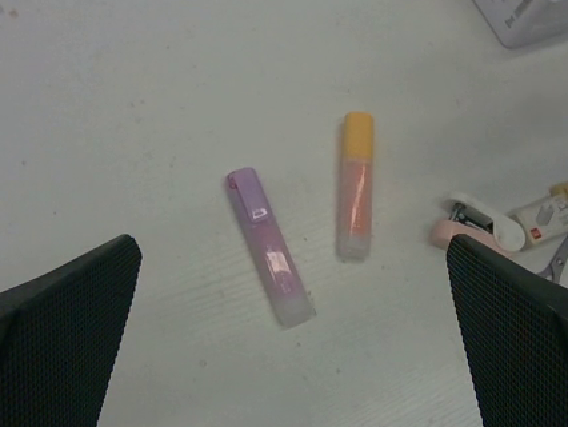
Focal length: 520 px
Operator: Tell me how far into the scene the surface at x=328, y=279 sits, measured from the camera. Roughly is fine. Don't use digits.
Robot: Thirty-eight centimetres.
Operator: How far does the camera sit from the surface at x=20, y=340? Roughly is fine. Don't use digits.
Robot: Nine centimetres.
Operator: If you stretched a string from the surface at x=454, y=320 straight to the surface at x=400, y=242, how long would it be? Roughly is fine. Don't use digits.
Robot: Seven centimetres.
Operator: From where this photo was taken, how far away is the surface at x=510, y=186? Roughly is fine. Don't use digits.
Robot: Forty-three centimetres.
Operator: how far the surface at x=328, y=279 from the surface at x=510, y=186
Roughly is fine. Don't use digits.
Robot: Eighteen centimetres.
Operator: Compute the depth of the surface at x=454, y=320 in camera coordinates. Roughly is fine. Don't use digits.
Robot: Thirty-eight centimetres.
